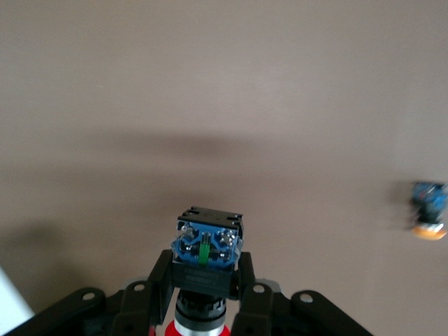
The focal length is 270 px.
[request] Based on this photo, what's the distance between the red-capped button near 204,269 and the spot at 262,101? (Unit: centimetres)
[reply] approx 29.2 cm
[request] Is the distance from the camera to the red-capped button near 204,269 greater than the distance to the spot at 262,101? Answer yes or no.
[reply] no
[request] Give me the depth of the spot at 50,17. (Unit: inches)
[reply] Maybe 14.1 in.
